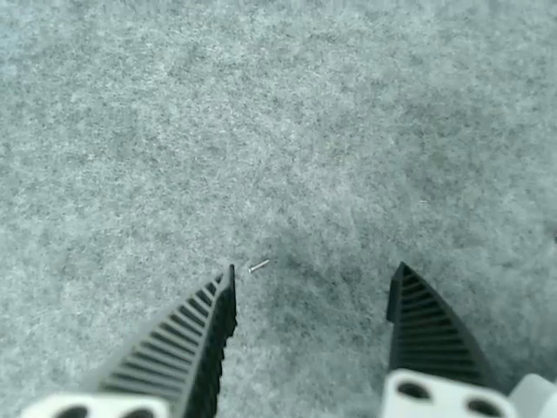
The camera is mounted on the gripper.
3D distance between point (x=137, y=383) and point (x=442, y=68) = 5.4 inches.
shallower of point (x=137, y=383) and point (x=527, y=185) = Point (x=137, y=383).
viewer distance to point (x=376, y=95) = 5.6 inches.
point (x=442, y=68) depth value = 5.6 inches.
